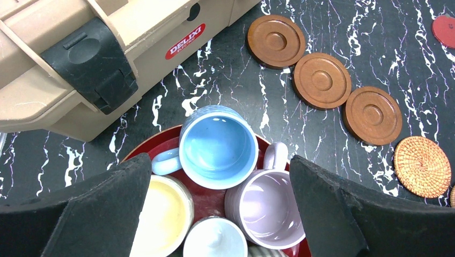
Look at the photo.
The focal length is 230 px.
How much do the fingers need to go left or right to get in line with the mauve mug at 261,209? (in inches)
Maybe 2.3 inches right.
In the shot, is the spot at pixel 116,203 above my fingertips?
Nope.
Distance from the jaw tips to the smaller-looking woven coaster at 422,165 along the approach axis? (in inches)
That'd be 5.0 inches.
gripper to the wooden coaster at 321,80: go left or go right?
It's right for the wooden coaster at 321,80.
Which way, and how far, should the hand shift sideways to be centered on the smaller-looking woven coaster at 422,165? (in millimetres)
Something like 350 millimetres right.
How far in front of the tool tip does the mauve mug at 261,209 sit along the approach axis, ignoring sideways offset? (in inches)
Something like 1.8 inches.
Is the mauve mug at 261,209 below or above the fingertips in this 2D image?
The mauve mug at 261,209 appears below the fingertips in the 2D image.
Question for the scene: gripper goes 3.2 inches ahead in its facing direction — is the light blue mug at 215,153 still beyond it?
yep
